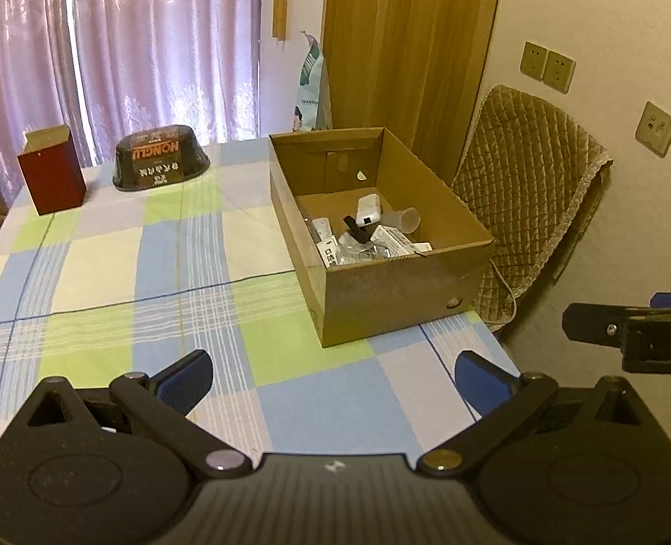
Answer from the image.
Given pixel (288,171) and pixel (130,25), return the one farther from the camera.
A: pixel (130,25)
B: pixel (288,171)
A
Given pixel (113,261) and pixel (370,125), return the one farther from the camera.
A: pixel (113,261)
B: pixel (370,125)
B
Given pixel (371,400) and pixel (174,41), return the one farther from the camera.
A: pixel (174,41)
B: pixel (371,400)
A
the camera and pixel (319,346) more than 780 mm apart?
A: No
B: Yes
A
